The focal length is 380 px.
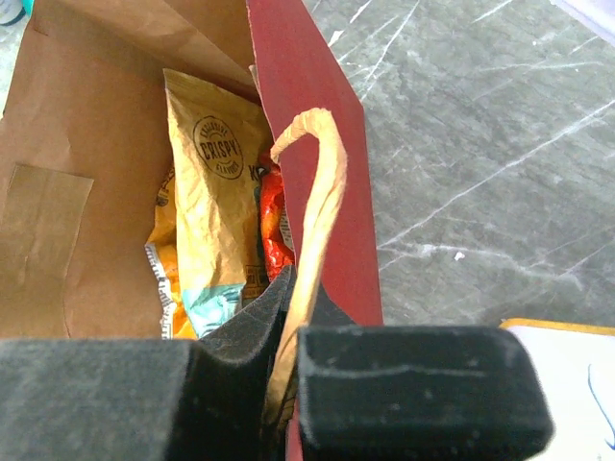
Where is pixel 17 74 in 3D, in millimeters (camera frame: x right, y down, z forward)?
(-143, -74, 180)

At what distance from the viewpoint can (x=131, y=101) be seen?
0.24 metres

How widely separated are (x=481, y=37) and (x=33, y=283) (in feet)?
1.47

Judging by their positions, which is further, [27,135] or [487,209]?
[487,209]

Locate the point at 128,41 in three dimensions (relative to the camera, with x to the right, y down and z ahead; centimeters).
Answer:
(-10.6, -10.6, 21.4)

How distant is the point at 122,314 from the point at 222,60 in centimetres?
19.7

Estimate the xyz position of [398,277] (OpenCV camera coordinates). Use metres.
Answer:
(0.087, 0.051, 0.395)

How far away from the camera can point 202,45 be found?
213 mm

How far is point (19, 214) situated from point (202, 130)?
0.11m

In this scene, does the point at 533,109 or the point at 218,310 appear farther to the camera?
the point at 533,109

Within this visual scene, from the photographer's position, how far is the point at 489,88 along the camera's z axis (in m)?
0.39

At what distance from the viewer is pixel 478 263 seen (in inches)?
15.00

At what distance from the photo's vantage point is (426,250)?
1.282 ft

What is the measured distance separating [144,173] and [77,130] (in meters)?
0.06

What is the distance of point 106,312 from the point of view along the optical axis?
27.4cm

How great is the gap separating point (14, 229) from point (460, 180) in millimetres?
368

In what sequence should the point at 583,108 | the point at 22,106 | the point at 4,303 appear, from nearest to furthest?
the point at 22,106
the point at 4,303
the point at 583,108

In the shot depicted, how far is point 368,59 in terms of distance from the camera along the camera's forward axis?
41.2 centimetres

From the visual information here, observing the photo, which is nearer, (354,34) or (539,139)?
(539,139)

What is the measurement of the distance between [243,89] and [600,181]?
1.137 feet

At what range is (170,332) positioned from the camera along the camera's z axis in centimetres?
29.1

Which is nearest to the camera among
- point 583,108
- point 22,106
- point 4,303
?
point 22,106

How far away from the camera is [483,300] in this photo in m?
0.38
